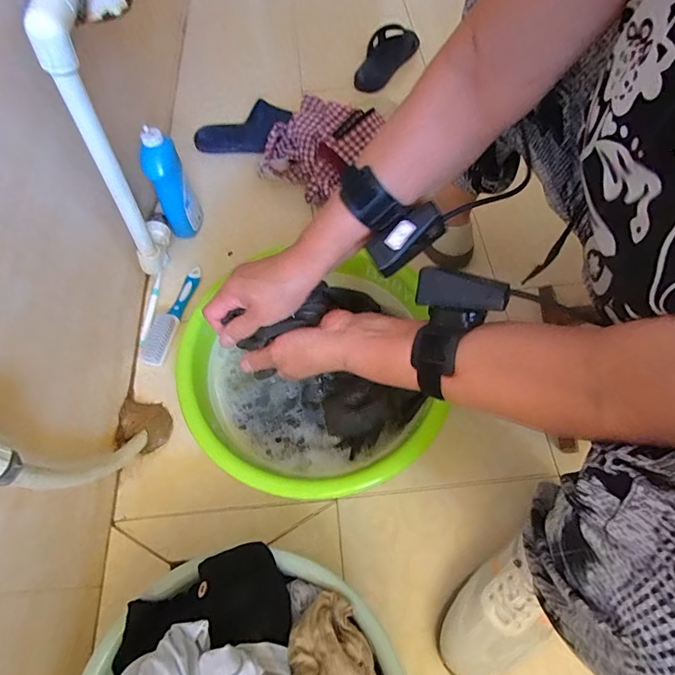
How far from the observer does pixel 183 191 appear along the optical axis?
0.72 m

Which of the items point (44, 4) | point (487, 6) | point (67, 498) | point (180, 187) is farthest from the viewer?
point (180, 187)

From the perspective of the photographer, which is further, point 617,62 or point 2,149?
point 2,149

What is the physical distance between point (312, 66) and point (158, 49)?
753 millimetres

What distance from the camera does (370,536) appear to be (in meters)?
0.55

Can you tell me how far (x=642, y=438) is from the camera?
23.1 centimetres

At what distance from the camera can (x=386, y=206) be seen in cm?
37.5

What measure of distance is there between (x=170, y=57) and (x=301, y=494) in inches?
66.61

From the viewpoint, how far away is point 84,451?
20.99 inches

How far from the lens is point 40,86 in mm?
492

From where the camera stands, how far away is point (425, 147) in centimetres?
35.2

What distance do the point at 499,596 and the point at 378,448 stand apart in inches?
7.96

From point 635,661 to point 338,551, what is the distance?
415mm

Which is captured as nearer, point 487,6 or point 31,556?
point 487,6

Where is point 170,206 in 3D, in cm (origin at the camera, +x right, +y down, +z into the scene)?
(-28.2, -22.1, 72.6)

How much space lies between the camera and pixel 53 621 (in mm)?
453

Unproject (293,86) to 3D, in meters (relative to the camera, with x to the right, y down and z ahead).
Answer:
(-0.207, -1.189, 2.033)

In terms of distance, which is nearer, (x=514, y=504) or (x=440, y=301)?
(x=440, y=301)

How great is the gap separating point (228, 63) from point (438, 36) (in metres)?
1.00

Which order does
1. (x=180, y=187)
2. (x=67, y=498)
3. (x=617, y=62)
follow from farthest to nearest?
(x=180, y=187)
(x=67, y=498)
(x=617, y=62)

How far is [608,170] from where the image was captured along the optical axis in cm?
27.8

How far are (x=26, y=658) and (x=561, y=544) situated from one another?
1.630 ft

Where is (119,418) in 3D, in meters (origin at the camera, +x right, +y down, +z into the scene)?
(-0.315, 0.117, 0.620)
